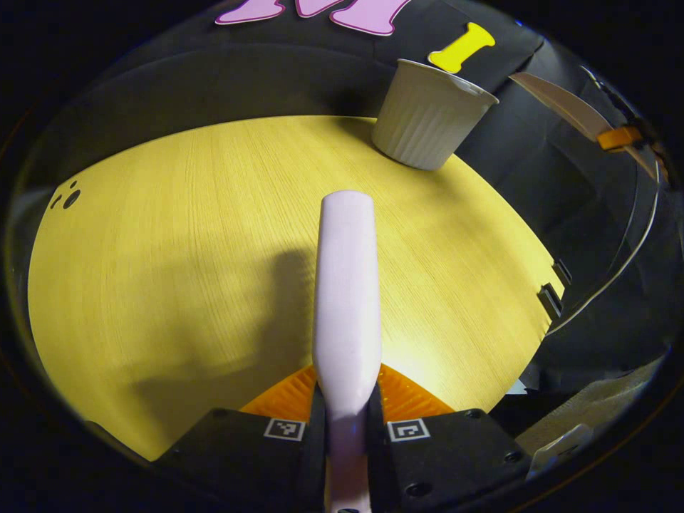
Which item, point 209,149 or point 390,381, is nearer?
point 390,381

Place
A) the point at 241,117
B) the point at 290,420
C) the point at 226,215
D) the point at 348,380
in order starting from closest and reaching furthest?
the point at 290,420, the point at 348,380, the point at 226,215, the point at 241,117

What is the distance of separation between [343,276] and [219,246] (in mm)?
172

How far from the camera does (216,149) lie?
30.5 cm

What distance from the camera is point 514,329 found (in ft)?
0.89

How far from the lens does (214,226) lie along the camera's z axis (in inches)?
9.27

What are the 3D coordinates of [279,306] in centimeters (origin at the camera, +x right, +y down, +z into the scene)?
(-6.0, 5.4, 21.0)

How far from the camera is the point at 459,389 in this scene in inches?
7.95

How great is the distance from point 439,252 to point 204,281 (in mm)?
300

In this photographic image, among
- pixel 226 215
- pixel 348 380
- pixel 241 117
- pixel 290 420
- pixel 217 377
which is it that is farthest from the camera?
pixel 241 117

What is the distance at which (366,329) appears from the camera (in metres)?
0.11

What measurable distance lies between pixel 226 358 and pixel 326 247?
151 mm

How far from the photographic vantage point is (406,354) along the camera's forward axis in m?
0.22

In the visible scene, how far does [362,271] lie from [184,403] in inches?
8.49

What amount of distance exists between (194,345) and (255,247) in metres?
0.14

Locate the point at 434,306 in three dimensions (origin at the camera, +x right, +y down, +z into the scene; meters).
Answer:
(0.112, 0.069, 0.255)

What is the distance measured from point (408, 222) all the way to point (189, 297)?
0.30m

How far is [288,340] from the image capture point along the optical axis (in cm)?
19.5

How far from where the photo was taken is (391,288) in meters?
0.26

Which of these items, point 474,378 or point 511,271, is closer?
point 474,378

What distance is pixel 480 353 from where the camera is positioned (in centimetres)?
23.4

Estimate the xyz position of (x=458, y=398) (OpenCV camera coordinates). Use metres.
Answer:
(0.139, 0.192, 0.195)

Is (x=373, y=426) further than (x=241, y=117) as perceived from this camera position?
No
